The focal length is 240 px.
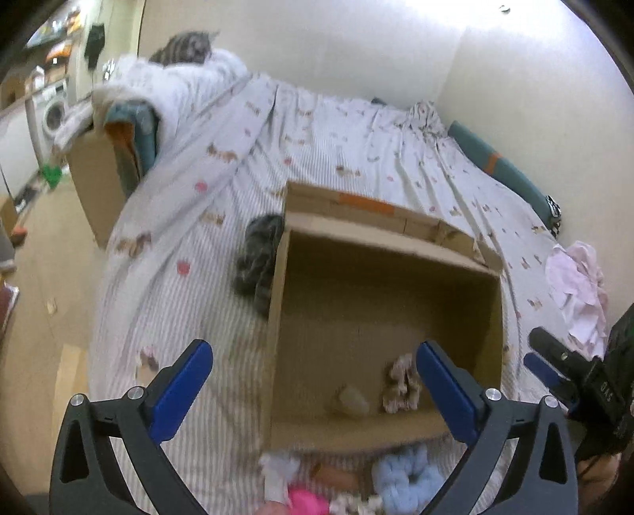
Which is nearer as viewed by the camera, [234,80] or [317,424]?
[317,424]

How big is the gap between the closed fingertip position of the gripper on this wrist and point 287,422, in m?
0.155

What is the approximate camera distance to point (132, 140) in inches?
11.59

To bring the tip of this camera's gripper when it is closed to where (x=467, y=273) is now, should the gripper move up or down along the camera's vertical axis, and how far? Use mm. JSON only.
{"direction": "up", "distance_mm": 30}

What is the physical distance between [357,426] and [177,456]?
7.85 inches

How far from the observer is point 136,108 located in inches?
10.55

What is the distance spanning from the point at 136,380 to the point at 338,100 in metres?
1.323

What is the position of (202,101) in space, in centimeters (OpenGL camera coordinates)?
(-31.9, 48.1, -52.0)

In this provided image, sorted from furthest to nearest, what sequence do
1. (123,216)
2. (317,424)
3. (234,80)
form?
(234,80)
(123,216)
(317,424)

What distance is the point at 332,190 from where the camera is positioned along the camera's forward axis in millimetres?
372

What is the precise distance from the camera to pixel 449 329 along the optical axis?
0.332 m

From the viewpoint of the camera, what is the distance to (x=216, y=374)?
248 millimetres

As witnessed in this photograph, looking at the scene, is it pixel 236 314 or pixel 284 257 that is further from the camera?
pixel 236 314

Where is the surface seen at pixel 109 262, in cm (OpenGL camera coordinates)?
(-33.5, 1.3, -29.6)

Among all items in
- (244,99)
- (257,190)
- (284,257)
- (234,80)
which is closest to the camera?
(284,257)

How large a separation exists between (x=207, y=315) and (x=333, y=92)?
63.85 inches

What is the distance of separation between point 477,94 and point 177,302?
6.137 feet

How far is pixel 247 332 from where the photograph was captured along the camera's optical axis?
29.0cm

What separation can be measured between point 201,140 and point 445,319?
0.595 metres

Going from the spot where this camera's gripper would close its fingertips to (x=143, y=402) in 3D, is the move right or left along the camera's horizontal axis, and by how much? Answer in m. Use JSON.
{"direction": "left", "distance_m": 0.056}

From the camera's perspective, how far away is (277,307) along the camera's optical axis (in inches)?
7.32

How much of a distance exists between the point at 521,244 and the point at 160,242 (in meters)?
1.095

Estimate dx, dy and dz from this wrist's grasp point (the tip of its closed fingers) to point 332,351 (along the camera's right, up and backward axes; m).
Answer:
(0.022, -0.064, -0.154)

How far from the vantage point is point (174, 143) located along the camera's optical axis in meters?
0.407

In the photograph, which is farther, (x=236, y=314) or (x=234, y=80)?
(x=234, y=80)

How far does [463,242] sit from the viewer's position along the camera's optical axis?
0.347m

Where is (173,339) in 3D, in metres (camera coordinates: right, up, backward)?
(-0.172, -0.086, -0.254)
